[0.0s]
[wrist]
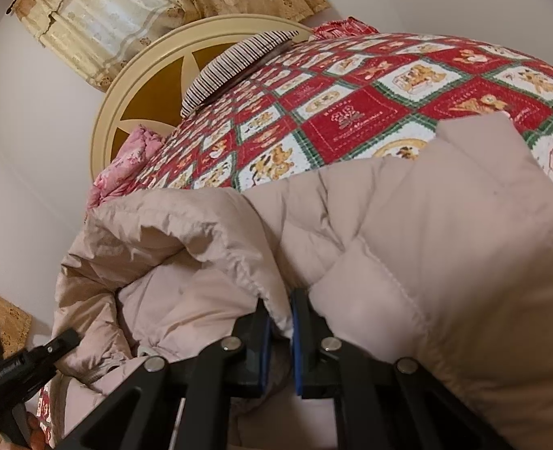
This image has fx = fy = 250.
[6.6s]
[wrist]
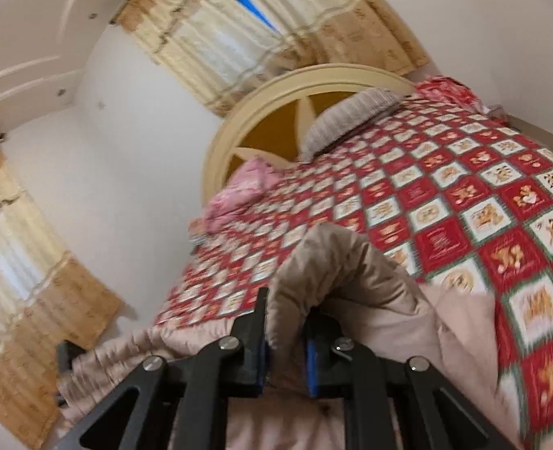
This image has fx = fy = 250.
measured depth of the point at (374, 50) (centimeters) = 112.1
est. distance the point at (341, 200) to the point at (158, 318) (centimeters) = 96.0
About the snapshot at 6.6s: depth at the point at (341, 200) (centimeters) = 70.4
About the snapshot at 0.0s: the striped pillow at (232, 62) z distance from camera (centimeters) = 89.4
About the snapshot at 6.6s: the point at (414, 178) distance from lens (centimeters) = 52.8
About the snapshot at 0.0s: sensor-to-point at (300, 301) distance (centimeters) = 10.3
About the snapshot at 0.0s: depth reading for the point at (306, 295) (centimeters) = 11.2
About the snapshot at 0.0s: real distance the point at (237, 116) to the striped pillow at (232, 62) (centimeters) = 65.1
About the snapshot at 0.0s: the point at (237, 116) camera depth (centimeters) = 47.1
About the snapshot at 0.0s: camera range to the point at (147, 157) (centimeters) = 103.9
